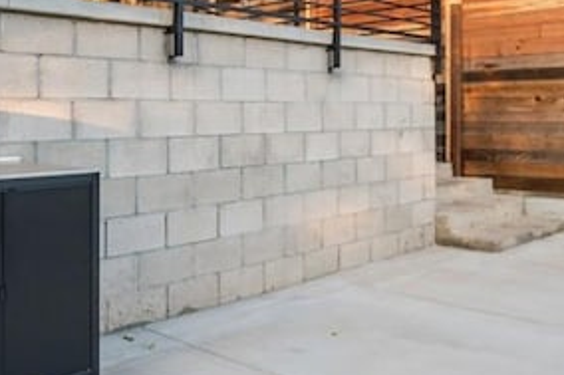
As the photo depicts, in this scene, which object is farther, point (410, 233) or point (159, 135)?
point (410, 233)

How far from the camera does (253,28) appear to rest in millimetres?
4068

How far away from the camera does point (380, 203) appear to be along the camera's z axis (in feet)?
17.7

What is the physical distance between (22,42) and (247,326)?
185cm

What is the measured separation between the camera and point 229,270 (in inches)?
161

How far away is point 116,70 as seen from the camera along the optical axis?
332 cm

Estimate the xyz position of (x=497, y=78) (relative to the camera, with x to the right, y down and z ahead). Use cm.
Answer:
(214, -113, 714)

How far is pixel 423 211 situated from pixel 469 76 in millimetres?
2080

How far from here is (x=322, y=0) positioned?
22.8ft

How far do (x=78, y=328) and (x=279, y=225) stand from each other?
2.12 metres

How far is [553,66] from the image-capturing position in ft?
22.4

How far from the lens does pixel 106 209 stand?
3.31 meters

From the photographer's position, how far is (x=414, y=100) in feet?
18.9

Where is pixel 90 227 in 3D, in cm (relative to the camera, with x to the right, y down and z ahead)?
(-73, 15, 249)

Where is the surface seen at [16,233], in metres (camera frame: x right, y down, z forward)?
(-0.92, 0.16, 2.25)

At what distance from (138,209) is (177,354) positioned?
780mm

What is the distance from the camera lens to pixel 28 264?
2294mm

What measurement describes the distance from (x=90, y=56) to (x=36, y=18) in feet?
1.12

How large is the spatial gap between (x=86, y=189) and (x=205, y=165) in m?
1.47
